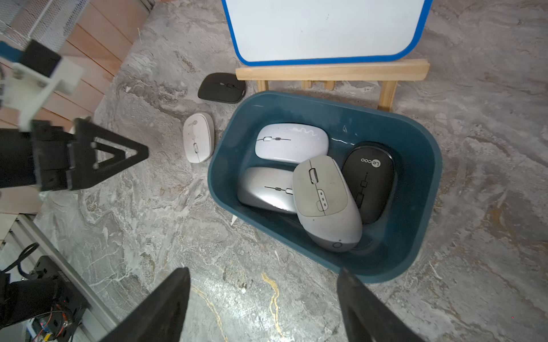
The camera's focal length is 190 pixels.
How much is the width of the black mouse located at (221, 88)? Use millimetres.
Somewhere near 60 millimetres.
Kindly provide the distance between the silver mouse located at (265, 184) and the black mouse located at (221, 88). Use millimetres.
Looks like 225 millimetres.
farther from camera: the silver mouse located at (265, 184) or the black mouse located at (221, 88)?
Probably the black mouse.
